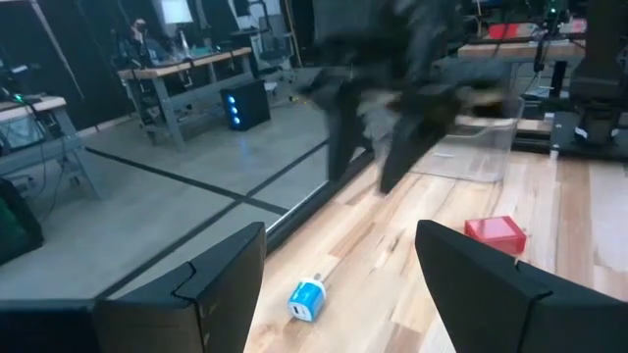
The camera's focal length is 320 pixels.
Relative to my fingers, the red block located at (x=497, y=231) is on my right.
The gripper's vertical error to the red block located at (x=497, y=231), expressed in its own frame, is 13.9 centimetres down.
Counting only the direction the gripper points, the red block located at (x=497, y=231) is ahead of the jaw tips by 25.1 centimetres.
